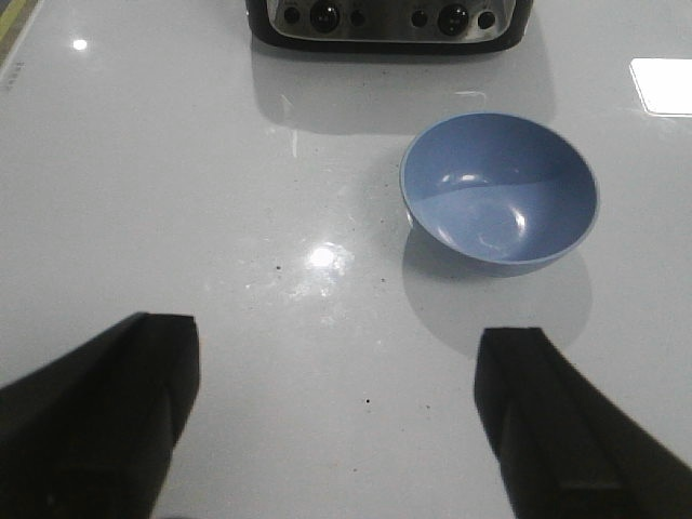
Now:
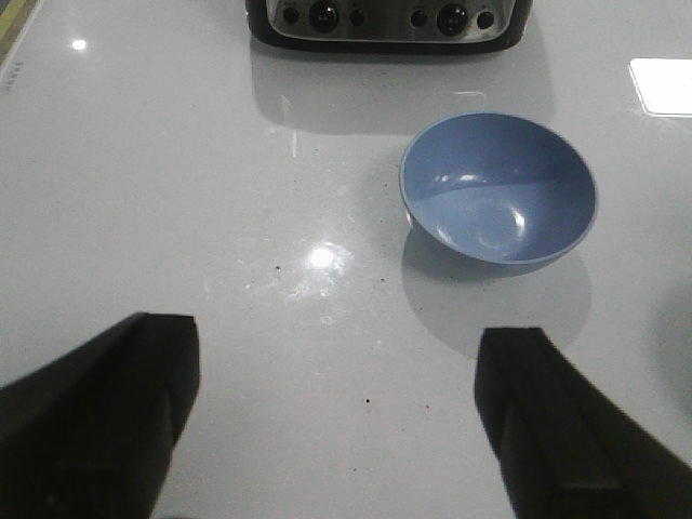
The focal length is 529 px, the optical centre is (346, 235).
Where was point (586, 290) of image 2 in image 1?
[587, 290]
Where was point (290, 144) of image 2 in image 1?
[290, 144]
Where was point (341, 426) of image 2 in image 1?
[341, 426]
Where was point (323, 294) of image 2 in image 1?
[324, 294]
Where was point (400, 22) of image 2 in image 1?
[401, 22]
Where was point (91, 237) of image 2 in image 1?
[91, 237]
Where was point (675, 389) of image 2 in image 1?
[676, 390]
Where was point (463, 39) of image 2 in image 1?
[464, 39]
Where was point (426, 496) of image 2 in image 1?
[427, 497]
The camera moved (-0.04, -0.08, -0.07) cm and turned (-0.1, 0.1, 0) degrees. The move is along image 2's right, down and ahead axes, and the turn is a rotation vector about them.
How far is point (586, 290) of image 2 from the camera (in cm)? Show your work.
Match in image 1: (587, 290)
Lens distortion: small
Corrected for the turn = (587, 290) rotated by (0.1, -0.1, 0) degrees = (586, 289)
Parallax in y = 289 − 290 = -1 px, too small to triangulate
Estimated depth ≈ 38.4 cm
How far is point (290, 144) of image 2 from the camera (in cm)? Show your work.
Match in image 1: (290, 144)
Lens distortion: small
Corrected for the turn = (290, 144) rotated by (0.1, -0.1, 0) degrees = (289, 143)
Parallax in x = 289 − 290 = -1 px, too small to triangulate
Estimated depth ≈ 45.9 cm
